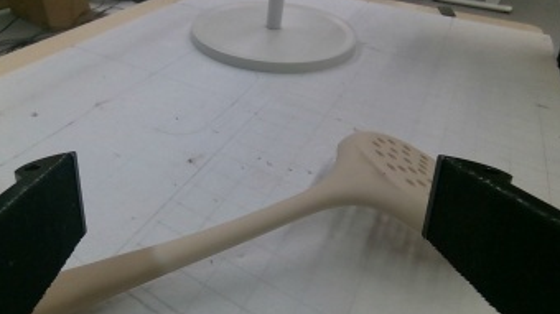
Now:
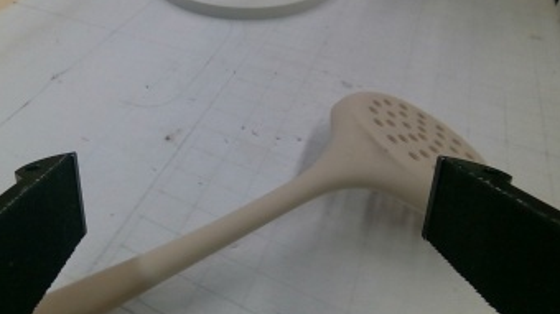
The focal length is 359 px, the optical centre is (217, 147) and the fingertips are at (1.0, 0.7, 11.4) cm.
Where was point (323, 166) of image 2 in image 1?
[326, 185]
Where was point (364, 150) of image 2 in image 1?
[364, 173]
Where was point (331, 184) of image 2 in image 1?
[333, 200]
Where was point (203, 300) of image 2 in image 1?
[207, 298]
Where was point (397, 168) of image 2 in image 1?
[394, 189]
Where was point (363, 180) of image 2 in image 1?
[361, 197]
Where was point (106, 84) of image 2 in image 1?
[141, 113]
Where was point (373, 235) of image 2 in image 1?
[374, 259]
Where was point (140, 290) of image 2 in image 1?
[151, 276]
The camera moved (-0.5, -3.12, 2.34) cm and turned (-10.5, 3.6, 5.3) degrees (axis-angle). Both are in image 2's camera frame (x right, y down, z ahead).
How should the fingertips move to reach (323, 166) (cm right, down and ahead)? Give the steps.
Match in image 1: (326, 185)
Lens distortion: small
Corrected for the turn = (326, 185) rotated by (10.5, -3.6, -5.3) degrees = (302, 110)
Parallax in y = 110 - 166 = -56 px
Pixels from centre = 110 - 147 = -37 px
Depth = (focal length * move down - pixels from centre * move ahead) / parallax = (359 * (-3.12) - (-37) * 2.34) / (-56) = (-1120.08 - (-86.58)) / (-56) = -1033.5 / (-56) = 18.5 cm
Right of the camera = (x - centre x) * depth / focal length = (323 - 217) * 18.5 / 359 = 5.5 cm
Down from the camera = (y - centre y) * depth / focal length = (166 - 147) * 18.5 / 359 = 1.0 cm
Offset = (right, down, depth) - fingertips = (5.5, 1.0, 18.5) - (1.0, 0.7, 11.4) = (4.5, 0.3, 7.1) cm
If I closed now, would that point be between the fingertips? no
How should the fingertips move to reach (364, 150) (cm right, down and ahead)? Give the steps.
Match in image 1: (364, 173)
Lens distortion: small
Corrected for the turn = (364, 173) rotated by (10.5, -3.6, -5.3) degrees = (338, 95)
Parallax in y = 95 - 150 = -55 px
Pixels from centre = 95 - 147 = -52 px
Depth = (focal length * move down - pixels from centre * move ahead) / parallax = (359 * (-3.12) - (-52) * 2.34) / (-55) = (-1120.08 - (-121.68)) / (-55) = -998.4 / (-55) = 18.2 cm
Right of the camera = (x - centre x) * depth / focal length = (364 - 217) * 18.2 / 359 = 7.5 cm
Down from the camera = (y - centre y) * depth / focal length = (150 - 147) * 18.2 / 359 = 0.2 cm
Offset = (right, down, depth) - fingertips = (7.5, 0.2, 18.2) - (1.0, 0.7, 11.4) = (6.5, -0.5, 6.8) cm
If I closed now, would that point be between the fingertips? no
